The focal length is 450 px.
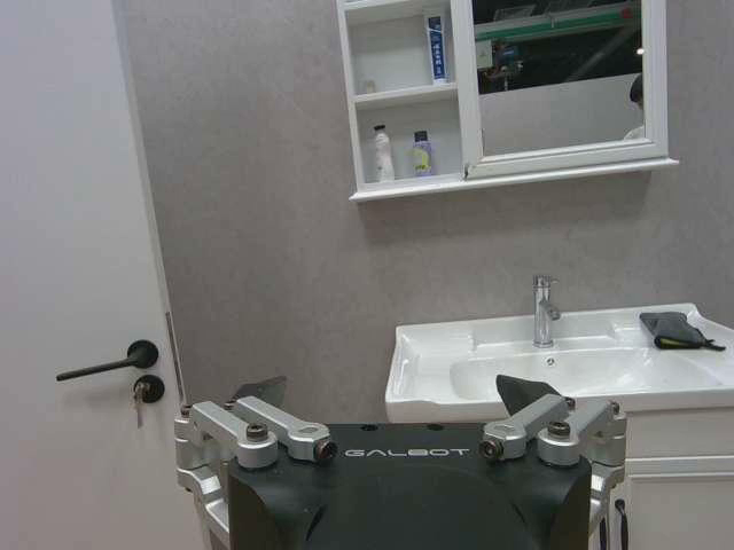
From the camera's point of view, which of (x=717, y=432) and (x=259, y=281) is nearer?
(x=717, y=432)

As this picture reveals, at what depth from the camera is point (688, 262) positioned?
316 mm

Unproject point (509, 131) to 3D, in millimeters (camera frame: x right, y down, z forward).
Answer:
(94, -100, 299)

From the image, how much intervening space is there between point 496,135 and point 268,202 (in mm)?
168

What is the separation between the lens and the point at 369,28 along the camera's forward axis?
1.006ft

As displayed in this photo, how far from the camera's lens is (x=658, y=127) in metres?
0.287

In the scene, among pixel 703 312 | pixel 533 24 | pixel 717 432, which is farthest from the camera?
pixel 703 312

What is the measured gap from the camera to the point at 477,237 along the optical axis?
0.328 m

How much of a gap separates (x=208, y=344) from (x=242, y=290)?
0.054 meters

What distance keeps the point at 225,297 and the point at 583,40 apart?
0.308 metres

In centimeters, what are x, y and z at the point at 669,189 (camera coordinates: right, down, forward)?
(20.8, -6.4, 31.0)

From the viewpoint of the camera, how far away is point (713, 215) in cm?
30.9

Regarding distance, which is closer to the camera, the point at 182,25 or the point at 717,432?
the point at 717,432

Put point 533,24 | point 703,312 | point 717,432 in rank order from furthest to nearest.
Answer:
point 703,312 > point 533,24 > point 717,432

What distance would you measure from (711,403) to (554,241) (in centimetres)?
13.7

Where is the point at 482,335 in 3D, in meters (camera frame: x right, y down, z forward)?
(0.083, 0.040, 0.331)

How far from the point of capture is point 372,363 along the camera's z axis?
348 mm

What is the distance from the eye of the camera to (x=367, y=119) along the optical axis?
0.315m

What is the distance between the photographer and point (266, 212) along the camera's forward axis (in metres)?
0.339

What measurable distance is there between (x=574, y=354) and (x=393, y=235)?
151 millimetres

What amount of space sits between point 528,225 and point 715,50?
0.162 meters

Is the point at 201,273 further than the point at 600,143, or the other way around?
the point at 201,273

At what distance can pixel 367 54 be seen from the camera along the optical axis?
316mm
